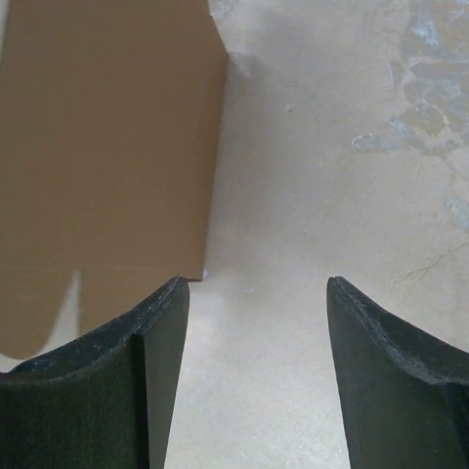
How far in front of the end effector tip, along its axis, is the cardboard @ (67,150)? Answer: 5.4 cm
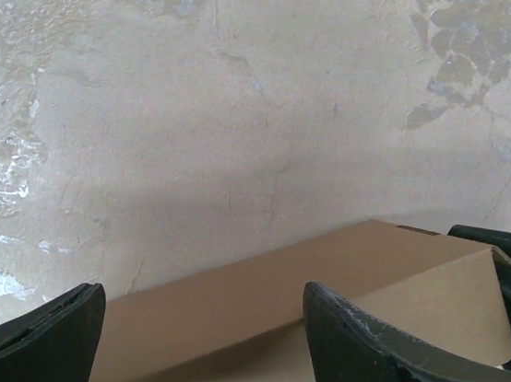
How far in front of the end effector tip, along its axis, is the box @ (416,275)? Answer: 0.9 cm
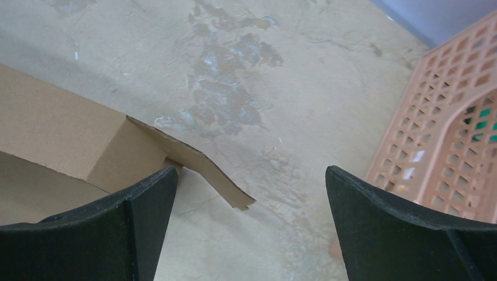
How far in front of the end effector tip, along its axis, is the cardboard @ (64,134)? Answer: 1.9 cm
